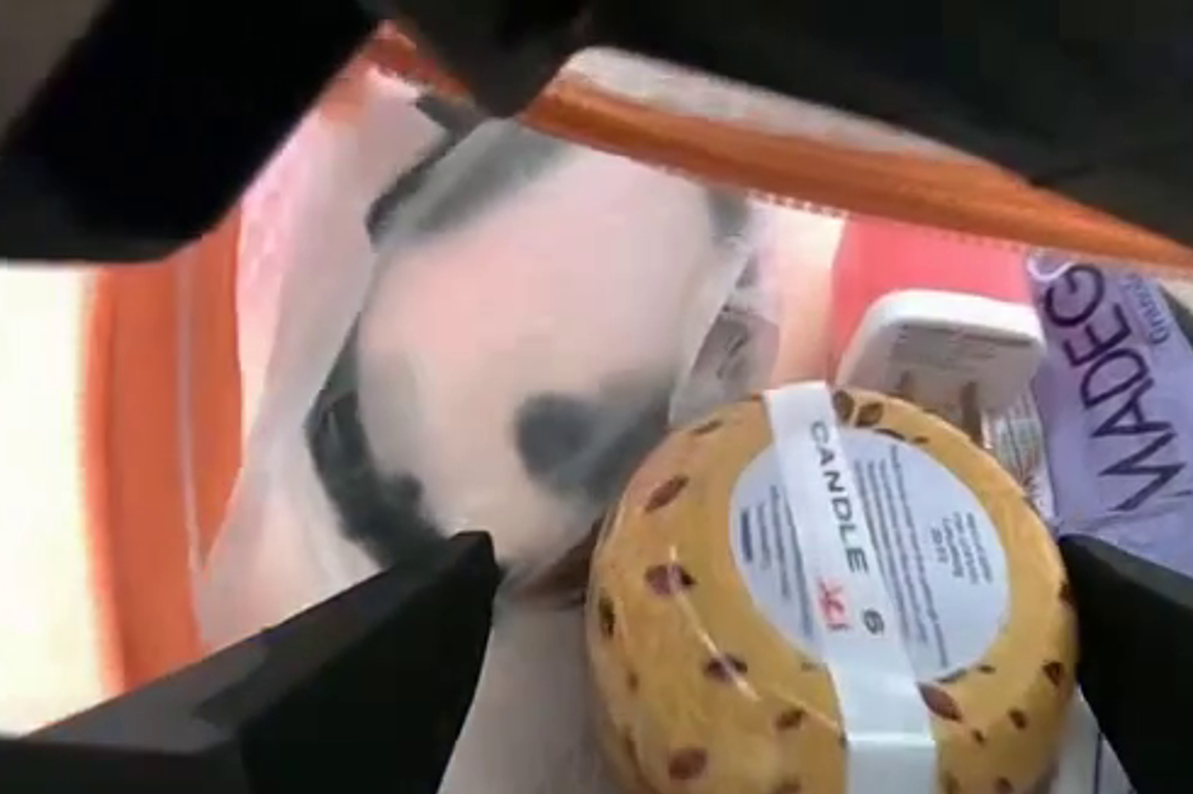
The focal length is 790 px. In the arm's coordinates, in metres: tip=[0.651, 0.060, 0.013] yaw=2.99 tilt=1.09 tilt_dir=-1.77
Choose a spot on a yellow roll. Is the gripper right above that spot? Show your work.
Yellow roll: pixel (721, 714)
Going straight down, the gripper lands at: (780, 573)
Error right in the picture ≈ -0.009 m
Error up in the picture ≈ -0.026 m
Picture right, in the arm's axes = (cos(yaw), sin(yaw)) = (cos(2.99), sin(2.99)) = (-0.989, 0.151)
Picture up, in the arm's axes = (-sin(yaw), cos(yaw)) = (-0.151, -0.989)
Move = error right × picture right + error up × picture up = -0.009 × (-0.989, 0.151) + (-0.026) × (-0.151, -0.989) = (0.013, 0.024) m
Goal = tip + move = (0.651, 0.060) + (0.013, 0.024) = (0.664, 0.084) m
Length of the move = √(0.013² + 0.024²) = 0.027 m
Lined up (within 0.02 m)? 0.027 ≥ 0.02, so no
